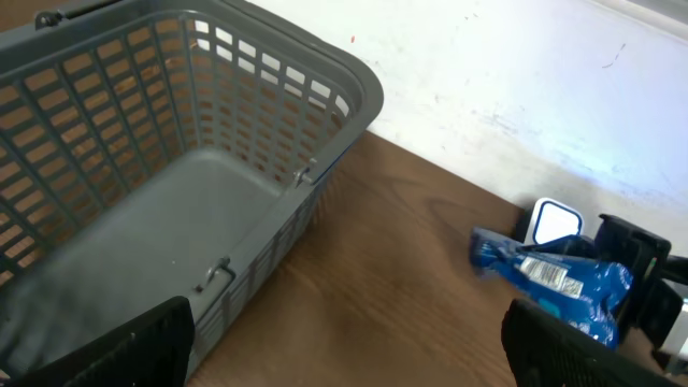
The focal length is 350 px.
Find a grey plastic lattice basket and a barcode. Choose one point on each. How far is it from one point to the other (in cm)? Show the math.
Grey plastic lattice basket: pixel (187, 111), depth ≈ 51.2 cm
Barcode: pixel (545, 273), depth ≈ 25.9 cm
Offset in the image plane ≈ 42.3 cm
Depth offset = 51.2 − 25.9 = 25.3 cm
Straight-line distance = √(offset in the image plane² + depth offset²) = √(42.3² + 25.3²) = 49.3 cm
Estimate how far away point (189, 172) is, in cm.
55.2
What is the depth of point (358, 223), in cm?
58.8
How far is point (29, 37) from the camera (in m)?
0.299
